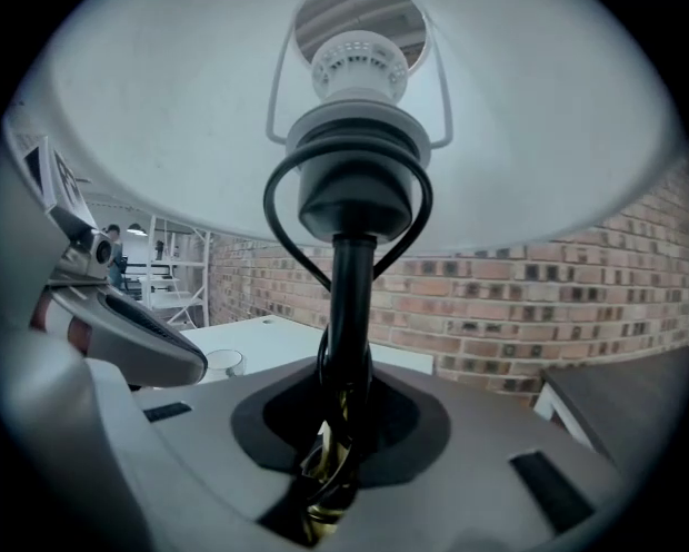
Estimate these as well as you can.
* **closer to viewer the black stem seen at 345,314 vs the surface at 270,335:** The black stem seen at 345,314.
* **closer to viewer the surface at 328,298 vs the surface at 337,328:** The surface at 337,328.
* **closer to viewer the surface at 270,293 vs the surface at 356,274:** The surface at 356,274.
